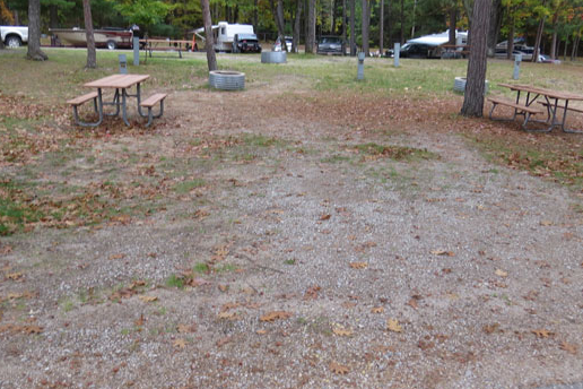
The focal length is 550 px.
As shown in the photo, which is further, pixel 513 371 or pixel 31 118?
pixel 31 118

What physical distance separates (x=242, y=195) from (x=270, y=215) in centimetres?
85

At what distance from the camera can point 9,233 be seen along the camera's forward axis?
527 cm

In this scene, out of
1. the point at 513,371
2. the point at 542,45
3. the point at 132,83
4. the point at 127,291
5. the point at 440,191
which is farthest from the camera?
the point at 542,45

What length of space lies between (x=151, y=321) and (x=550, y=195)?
526 cm

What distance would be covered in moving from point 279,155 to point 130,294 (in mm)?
4890

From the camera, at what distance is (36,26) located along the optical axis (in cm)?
2087

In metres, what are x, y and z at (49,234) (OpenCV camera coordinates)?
(-2.34, 0.39, 5.30)

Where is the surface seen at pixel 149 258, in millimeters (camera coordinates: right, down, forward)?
(-1239, 560, 4777)

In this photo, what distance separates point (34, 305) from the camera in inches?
155

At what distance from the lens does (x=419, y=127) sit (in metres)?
11.2

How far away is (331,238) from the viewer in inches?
208

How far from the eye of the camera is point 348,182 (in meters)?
7.22

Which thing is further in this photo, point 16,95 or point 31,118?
point 16,95

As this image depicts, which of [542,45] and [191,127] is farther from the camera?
[542,45]

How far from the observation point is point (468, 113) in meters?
12.4

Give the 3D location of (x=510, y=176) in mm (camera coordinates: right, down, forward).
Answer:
(3071, -244, 7607)

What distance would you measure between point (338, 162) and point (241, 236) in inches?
131

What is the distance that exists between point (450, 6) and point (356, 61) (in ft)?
40.3

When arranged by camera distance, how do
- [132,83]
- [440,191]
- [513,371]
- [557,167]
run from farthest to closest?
[132,83] > [557,167] > [440,191] > [513,371]

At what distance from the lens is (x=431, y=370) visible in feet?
10.5

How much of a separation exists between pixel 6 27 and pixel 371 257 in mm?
30424

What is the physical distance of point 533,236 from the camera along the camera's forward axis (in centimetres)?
536
